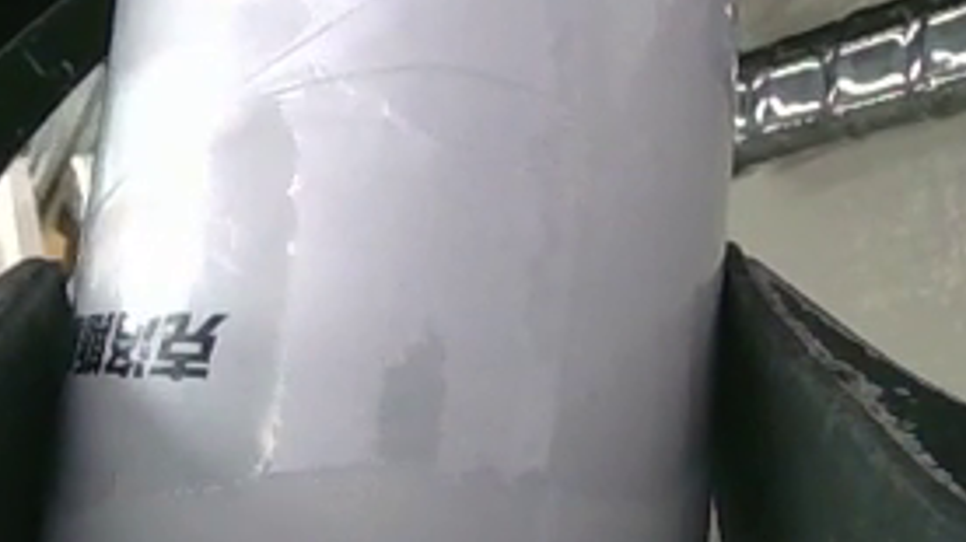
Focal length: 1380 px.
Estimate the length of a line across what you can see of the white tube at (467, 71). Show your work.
Real span ≈ 5.8 cm
Opposite edges: (116, 52), (728, 86)
Span in the image = √((728 - 116)² + (86 - 52)²) = 613 px
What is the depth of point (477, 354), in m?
0.110
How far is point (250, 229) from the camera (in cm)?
11.4
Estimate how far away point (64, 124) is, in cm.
94.3
